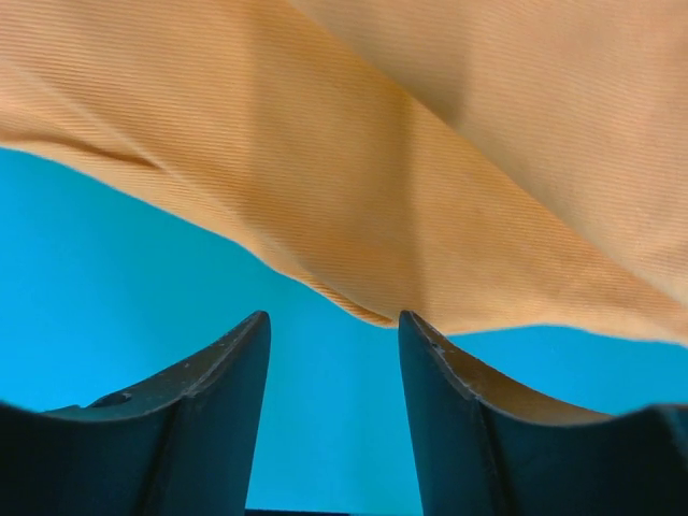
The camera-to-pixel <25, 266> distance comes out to 17 centimeters.
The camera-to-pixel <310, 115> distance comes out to 13 centimeters.
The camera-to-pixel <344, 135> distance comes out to 13 centimeters.
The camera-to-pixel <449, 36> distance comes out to 11 centimeters.
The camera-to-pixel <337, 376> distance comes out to 21 centimeters.
